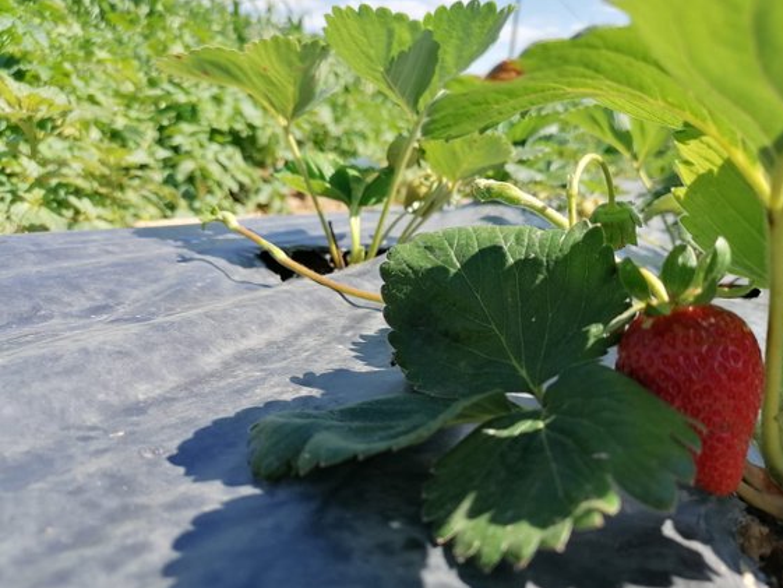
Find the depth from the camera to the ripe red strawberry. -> 27.2 cm
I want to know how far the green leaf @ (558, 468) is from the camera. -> 25.3 cm
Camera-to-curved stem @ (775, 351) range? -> 28.4 cm
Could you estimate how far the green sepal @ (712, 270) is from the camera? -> 27.6 cm
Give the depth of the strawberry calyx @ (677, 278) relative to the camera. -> 27.8 cm
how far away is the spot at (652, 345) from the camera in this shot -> 27.5 cm
